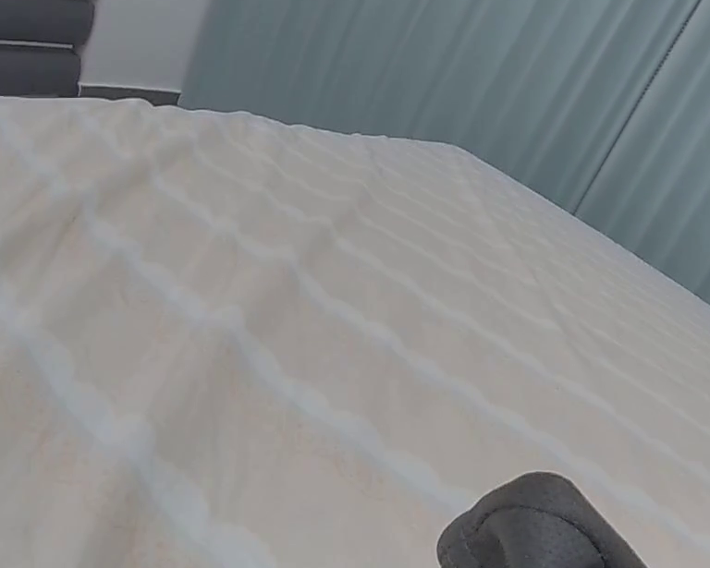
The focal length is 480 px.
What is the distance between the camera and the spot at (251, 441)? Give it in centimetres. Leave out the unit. 18.4
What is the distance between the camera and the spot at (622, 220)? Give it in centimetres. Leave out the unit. 126.1
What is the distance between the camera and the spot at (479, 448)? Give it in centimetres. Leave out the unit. 21.9
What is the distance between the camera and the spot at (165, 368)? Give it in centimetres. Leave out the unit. 20.3
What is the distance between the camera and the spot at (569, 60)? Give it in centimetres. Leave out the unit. 128.4
